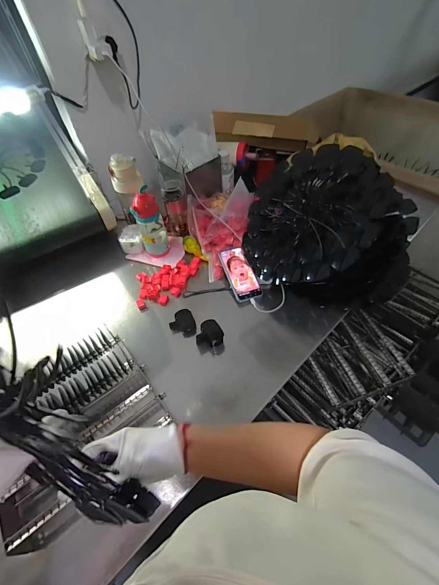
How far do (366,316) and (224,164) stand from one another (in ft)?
2.176

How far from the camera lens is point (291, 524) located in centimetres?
24.0

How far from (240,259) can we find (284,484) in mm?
567

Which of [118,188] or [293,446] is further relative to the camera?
[118,188]

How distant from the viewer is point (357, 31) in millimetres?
1818

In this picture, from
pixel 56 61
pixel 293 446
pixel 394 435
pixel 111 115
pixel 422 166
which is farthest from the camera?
pixel 422 166

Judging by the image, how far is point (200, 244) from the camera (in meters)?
0.859

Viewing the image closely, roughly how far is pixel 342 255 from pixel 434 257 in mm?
709

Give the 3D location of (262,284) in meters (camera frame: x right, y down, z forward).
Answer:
(0.119, -0.022, 0.792)

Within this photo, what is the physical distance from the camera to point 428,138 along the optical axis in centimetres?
142.9

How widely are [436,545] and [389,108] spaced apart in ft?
6.103

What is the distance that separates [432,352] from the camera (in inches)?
40.96

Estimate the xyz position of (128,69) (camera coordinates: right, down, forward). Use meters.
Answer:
(-0.281, -0.686, 0.878)

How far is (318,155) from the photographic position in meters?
0.765

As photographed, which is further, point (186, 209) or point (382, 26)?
point (382, 26)

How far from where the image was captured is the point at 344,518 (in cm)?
21.7

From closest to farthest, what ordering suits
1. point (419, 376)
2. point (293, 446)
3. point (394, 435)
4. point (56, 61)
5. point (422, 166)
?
1. point (293, 446)
2. point (56, 61)
3. point (419, 376)
4. point (394, 435)
5. point (422, 166)

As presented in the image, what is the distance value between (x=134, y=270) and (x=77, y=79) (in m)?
0.566

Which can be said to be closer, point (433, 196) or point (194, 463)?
point (194, 463)

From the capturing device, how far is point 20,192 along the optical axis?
2.863 ft

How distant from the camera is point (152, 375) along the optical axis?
4.155ft

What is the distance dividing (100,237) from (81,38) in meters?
0.564

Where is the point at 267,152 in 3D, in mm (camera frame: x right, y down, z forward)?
(178, -518, 1052)
